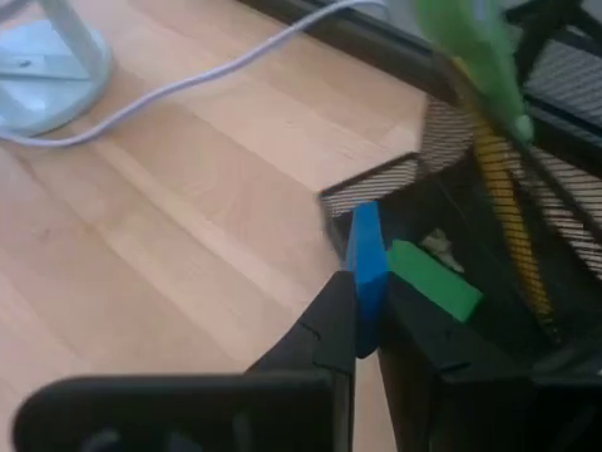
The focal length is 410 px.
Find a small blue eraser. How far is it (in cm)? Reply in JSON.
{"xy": [365, 263], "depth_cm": 9.8}
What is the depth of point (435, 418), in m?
0.061
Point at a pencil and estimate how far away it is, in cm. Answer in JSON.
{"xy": [511, 215], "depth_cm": 15.6}
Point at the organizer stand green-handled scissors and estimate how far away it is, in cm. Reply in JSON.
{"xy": [468, 50], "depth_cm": 12.1}
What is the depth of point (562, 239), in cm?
18.9
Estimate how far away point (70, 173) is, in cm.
24.7
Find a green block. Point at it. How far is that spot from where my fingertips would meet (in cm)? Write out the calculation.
Where the fingertips would meet: pixel (371, 291), depth ≈ 10.9 cm
Green block: pixel (432, 283), depth ≈ 18.7 cm
Ahead = object depth - fingertip depth = 18.7 - 10.9 = 7.8 cm
Right of the fingertips ≈ 3.6 cm
Down from the fingertips ≈ 0.9 cm
Total distance = √(ahead² + right² + down²) = √(7.8² + 3.6² + 0.9²) = 8.6 cm
